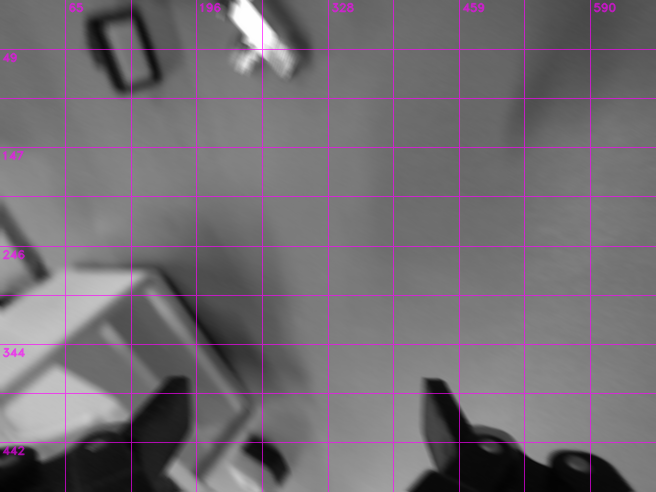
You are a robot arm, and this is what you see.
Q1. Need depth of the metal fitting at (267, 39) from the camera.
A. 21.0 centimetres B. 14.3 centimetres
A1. A.

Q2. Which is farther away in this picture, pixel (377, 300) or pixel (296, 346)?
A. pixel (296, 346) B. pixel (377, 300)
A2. A.

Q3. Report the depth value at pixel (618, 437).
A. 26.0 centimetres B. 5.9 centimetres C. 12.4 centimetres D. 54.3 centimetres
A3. A.

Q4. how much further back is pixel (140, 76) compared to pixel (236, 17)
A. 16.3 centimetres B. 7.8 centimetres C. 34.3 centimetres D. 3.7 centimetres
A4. B.

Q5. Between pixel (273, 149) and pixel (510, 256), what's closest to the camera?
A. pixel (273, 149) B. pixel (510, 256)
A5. B.

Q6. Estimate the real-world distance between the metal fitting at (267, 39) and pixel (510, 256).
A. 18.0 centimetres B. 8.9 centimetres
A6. A.

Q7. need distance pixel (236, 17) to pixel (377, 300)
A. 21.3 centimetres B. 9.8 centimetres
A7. A.

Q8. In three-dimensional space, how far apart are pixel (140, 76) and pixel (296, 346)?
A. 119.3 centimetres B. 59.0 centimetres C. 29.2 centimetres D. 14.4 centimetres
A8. C.

